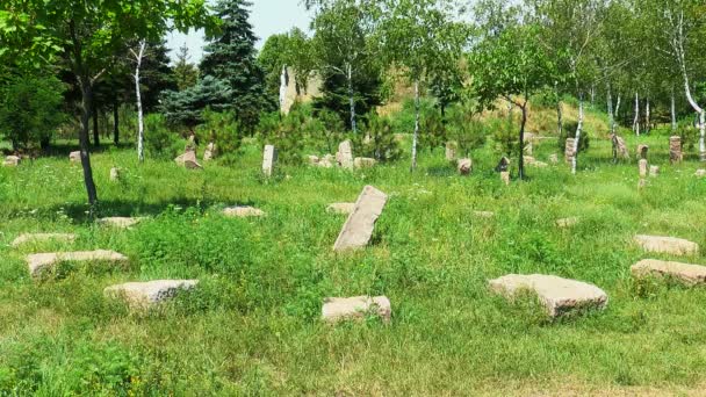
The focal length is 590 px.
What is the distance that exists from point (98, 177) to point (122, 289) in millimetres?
10464

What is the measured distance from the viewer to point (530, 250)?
8484mm

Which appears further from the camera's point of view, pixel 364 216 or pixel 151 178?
pixel 151 178

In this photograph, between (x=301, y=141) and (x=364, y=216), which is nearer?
(x=364, y=216)

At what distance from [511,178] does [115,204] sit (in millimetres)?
12133

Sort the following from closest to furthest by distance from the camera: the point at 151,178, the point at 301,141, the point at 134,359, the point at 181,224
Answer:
the point at 134,359 → the point at 181,224 → the point at 151,178 → the point at 301,141

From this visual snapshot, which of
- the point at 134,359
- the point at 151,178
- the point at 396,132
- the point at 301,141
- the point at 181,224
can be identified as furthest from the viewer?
the point at 396,132

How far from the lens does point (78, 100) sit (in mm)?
30953

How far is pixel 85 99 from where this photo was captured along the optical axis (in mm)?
11125

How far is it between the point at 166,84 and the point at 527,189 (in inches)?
982

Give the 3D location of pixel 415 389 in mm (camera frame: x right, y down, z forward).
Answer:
(490, 1508, 4664)

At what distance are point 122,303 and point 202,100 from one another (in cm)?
2736

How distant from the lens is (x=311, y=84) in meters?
50.5

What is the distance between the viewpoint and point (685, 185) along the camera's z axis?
52.4 feet

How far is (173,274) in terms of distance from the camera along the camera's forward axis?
7312mm

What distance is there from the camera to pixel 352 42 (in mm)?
30703

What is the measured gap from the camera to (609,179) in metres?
18.8

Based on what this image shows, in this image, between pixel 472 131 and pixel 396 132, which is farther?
pixel 396 132

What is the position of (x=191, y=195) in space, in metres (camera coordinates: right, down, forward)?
(-3.81, -0.07, 13.91)

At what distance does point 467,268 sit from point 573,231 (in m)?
3.46

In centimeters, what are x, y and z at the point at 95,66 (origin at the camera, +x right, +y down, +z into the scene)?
(-526, -269, 1208)

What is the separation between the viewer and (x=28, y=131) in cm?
2338

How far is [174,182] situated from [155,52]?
1908 centimetres
